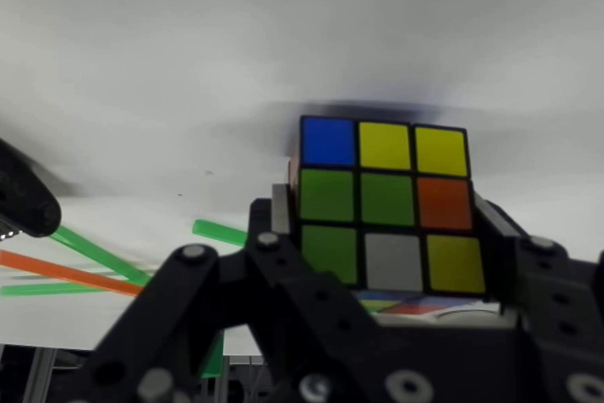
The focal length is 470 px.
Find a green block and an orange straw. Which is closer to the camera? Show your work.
Green block: pixel (326, 184), depth ≈ 14.7 cm
Orange straw: pixel (11, 259), depth ≈ 24.3 cm
Compare the depths: 14.7 < 24.3
Answer: green block
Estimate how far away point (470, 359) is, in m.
0.086
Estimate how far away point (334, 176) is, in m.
0.149
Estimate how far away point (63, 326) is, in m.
0.515
